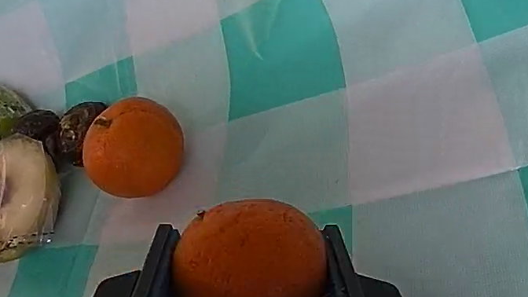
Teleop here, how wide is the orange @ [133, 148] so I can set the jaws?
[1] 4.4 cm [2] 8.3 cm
1

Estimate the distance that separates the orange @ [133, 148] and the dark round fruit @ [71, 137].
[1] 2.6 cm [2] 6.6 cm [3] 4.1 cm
2

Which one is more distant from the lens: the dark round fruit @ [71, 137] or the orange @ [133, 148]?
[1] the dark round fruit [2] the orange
1

